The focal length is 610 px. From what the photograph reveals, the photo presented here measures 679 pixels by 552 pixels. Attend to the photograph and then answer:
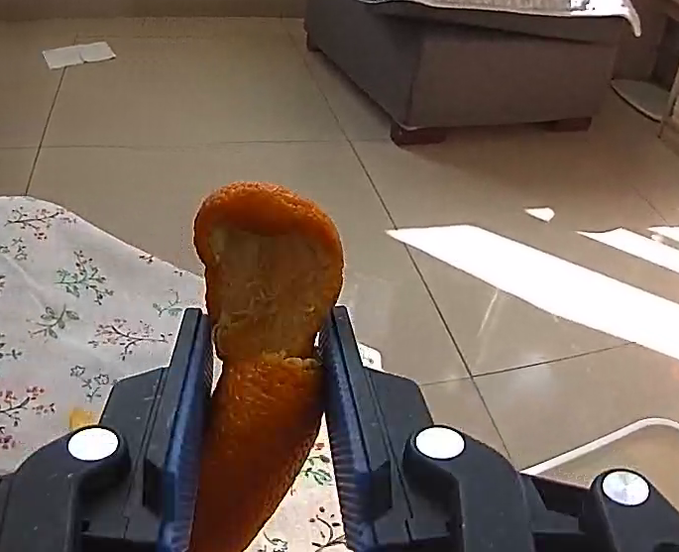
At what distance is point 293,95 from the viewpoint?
128.0 centimetres

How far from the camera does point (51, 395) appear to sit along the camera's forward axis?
0.338 meters

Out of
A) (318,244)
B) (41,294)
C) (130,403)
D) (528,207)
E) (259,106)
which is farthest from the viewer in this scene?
(259,106)

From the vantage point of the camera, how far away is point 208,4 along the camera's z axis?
1.608m

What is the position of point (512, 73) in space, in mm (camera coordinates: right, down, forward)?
(354, -389, 1140)

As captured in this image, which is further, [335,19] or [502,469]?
[335,19]

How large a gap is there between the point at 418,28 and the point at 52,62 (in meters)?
0.867

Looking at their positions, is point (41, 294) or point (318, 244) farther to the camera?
point (41, 294)

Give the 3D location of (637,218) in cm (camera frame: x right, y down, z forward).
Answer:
(58.4, -9.1, 109.0)

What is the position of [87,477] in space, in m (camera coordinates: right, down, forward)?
(-0.031, 0.027, 0.072)

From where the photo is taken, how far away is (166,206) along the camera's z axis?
0.926m

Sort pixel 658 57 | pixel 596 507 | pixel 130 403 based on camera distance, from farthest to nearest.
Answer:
pixel 658 57, pixel 130 403, pixel 596 507

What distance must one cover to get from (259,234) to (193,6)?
5.631ft

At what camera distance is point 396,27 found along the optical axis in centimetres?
107.4

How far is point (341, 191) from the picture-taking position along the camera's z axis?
102.4 centimetres

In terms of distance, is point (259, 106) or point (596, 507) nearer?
point (596, 507)

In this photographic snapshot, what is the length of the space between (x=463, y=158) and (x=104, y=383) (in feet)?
3.110

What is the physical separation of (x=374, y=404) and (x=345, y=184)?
0.969m

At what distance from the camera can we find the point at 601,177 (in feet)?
3.905

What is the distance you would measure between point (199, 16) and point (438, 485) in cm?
176.4

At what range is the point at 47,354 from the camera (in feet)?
1.202

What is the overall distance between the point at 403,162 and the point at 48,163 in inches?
25.57

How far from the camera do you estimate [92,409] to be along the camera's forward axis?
336 mm
